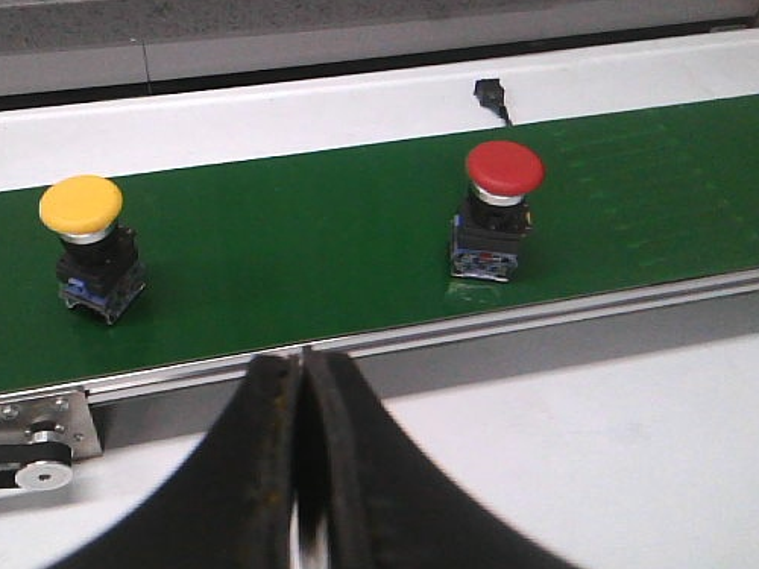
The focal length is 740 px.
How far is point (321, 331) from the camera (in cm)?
39.5
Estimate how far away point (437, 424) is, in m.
0.44
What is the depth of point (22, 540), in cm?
38.6
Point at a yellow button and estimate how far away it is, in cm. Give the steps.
Position in the image: (84, 204)
Opposite edges: (40, 204), (122, 204)
Apparent size = 122 - 40 = 82 px
True size: about 3.7 cm
Depth = focal length * true size / apparent size = 740 * 3.7 / 82 = 33.4 cm
